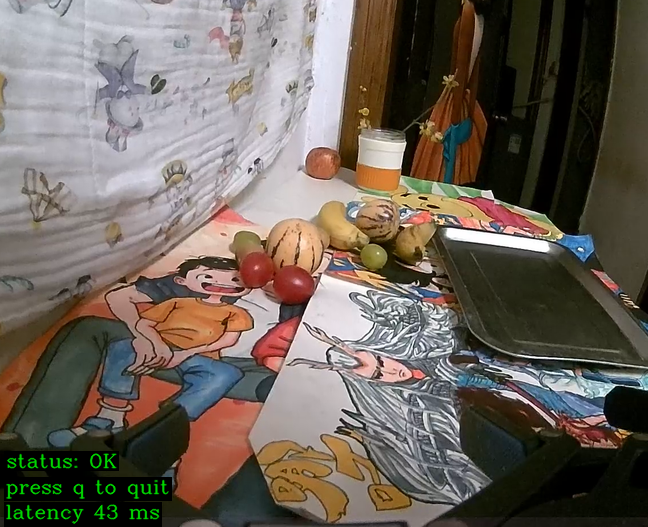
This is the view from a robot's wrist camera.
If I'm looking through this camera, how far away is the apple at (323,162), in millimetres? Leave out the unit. 753
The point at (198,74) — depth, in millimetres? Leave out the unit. 307
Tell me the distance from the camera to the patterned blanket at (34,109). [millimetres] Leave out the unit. 167
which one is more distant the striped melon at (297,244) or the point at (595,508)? striped melon at (297,244)
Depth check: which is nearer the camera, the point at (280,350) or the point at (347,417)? point at (347,417)
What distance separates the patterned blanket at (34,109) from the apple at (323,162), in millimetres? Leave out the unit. 612
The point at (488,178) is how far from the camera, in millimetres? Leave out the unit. 1699
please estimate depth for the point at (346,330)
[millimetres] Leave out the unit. 287
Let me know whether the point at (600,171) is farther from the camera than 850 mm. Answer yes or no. Yes
